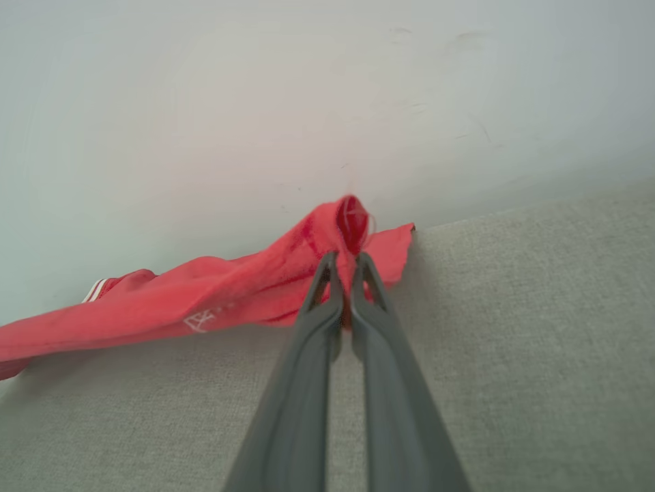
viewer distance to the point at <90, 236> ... 20.2 in
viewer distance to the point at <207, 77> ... 13.8 in
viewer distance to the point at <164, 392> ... 9.5 in
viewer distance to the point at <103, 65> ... 14.0 in
